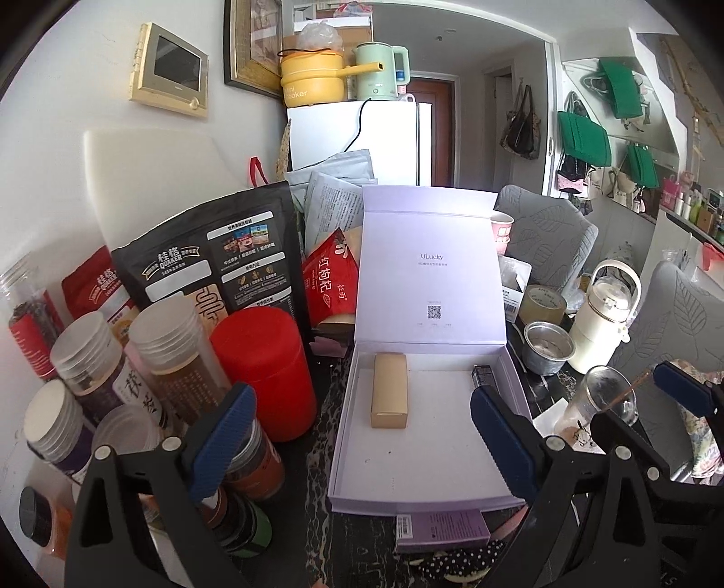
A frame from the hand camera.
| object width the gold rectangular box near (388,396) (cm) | 4.4 |
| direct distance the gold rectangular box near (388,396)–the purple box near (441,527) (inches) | 6.8 |
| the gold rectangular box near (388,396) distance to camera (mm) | 327 |
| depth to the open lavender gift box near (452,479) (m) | 0.261 |
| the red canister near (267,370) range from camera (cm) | 24.8 |
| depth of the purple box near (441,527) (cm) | 19.9 |
